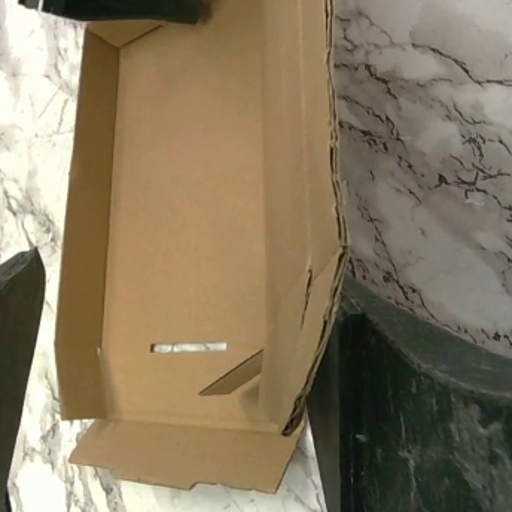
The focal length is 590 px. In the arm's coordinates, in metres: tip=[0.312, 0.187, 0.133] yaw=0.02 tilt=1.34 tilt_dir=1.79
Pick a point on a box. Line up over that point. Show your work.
Box: pixel (207, 234)
Going straight down, the gripper lands at: (365, 317)
Error right in the picture ≈ -0.073 m
Error up in the picture ≈ 0.048 m
Picture right, in the arm's axes = (cos(yaw), sin(yaw)) = (cos(0.02), sin(0.02)) = (1.000, 0.020)
Picture up, in the arm's axes = (-sin(yaw), cos(yaw)) = (-0.020, 1.000)
Move = error right × picture right + error up × picture up = -0.073 × (1.000, 0.020) + 0.048 × (-0.020, 1.000) = (-0.074, 0.047) m
Target = tip + move = (0.312, 0.187) + (-0.074, 0.047) = (0.238, 0.234) m
Distance to move = √((-0.074)² + 0.047²) = 0.088 m
Lined up to begin with (within 0.02 m)? 0.088 ≥ 0.02, so no
